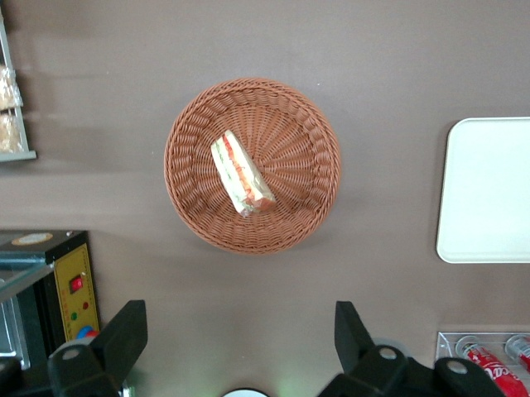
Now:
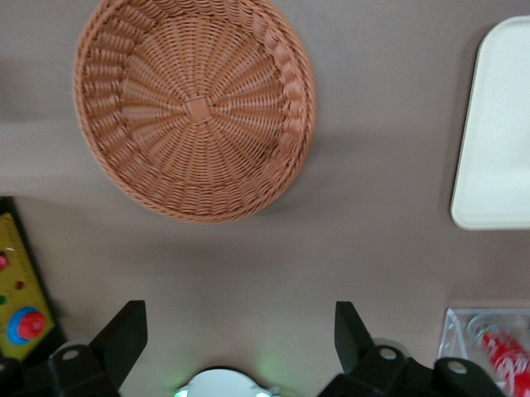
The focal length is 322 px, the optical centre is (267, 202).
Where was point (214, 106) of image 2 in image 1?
[264, 166]
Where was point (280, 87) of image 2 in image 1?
[312, 155]
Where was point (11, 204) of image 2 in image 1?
[86, 236]
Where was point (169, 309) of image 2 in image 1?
[206, 332]
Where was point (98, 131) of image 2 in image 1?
[176, 180]
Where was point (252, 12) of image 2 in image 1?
[299, 107]
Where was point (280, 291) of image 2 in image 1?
[302, 315]
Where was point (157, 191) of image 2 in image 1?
[214, 228]
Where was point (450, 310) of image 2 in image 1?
[440, 333]
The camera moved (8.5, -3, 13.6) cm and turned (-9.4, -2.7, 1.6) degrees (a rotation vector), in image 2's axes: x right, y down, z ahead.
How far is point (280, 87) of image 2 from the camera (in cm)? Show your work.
Same point in image 1: (312, 155)
Lens distortion: small
With the camera's turn undone = (312, 155) rotated by (9.4, 2.7, -1.6) degrees = (328, 97)
Parallax in x = 328 - 280 = 48 px
Pixels from centre = 328 - 267 = 61 px
Depth = (focal length * move right - pixels from centre * move ahead) / parallax = (322 * 8.5 - 61 * 13.6) / 48 = (2737 - 829.6) / 48 = 1907.4 / 48 = 39.7 cm
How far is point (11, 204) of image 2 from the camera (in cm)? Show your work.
Same point in image 1: (86, 236)
Lens distortion: small
With the camera's turn undone = (86, 236) rotated by (9.4, 2.7, -1.6) degrees = (107, 188)
Parallax in x = 107 - 11 = 96 px
Pixels from centre = 107 - 267 = -160 px
Depth = (focal length * move right - pixels from centre * move ahead) / parallax = (322 * 8.5 - (-160) * 13.6) / 96 = (2737 - (-2176)) / 96 = 4913 / 96 = 51.2 cm
